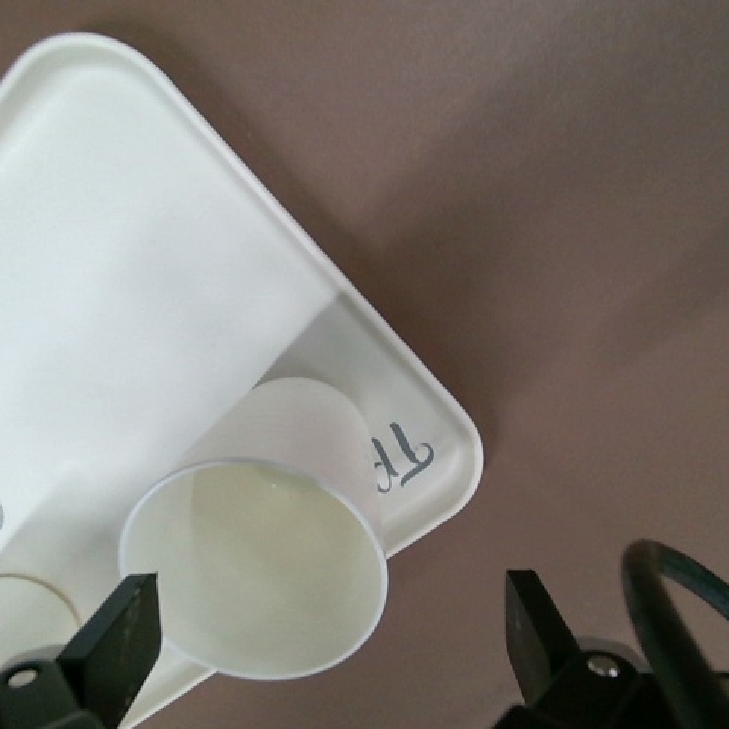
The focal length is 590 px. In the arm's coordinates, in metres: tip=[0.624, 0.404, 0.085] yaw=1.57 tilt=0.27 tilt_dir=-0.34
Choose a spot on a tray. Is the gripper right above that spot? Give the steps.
Tray: pixel (96, 280)
Spot straight below the gripper: (359, 442)
Gap right in the picture ≈ -0.098 m
Gap up in the picture ≈ 0.067 m
Picture right, in the arm's axes = (cos(yaw), sin(yaw)) = (cos(1.57), sin(1.57)) = (0.001, 1.000)
Picture up, in the arm's axes = (-sin(yaw), cos(yaw)) = (-1.000, 0.001)
Move = gap right × picture right + gap up × picture up = -0.098 × (0.001, 1.000) + 0.067 × (-1.000, 0.001) = (-0.067, -0.098) m
New position = tip + move = (0.624, 0.404) + (-0.067, -0.098) = (0.557, 0.306) m
Length of the move = √((-0.067)² + (-0.098)²) = 0.119 m
Lined up (within 0.02 m)? 0.119 ≥ 0.02, so no
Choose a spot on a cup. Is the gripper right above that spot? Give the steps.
Cup: pixel (257, 538)
Spot straight below the gripper: (359, 442)
Gap right in the picture ≈ -0.034 m
Gap up in the picture ≈ -0.020 m
Picture right, in the arm's axes = (cos(yaw), sin(yaw)) = (cos(1.57), sin(1.57)) = (0.001, 1.000)
Picture up, in the arm's axes = (-sin(yaw), cos(yaw)) = (-1.000, 0.001)
Move = gap right × picture right + gap up × picture up = -0.034 × (0.001, 1.000) + (-0.020) × (-1.000, 0.001) = (0.020, -0.034) m
New position = tip + move = (0.624, 0.404) + (0.020, -0.034) = (0.644, 0.370) m
Length of the move = √(0.020² + (-0.034)²) = 0.039 m
Lined up (within 0.02 m)? 0.039 ≥ 0.02, so no
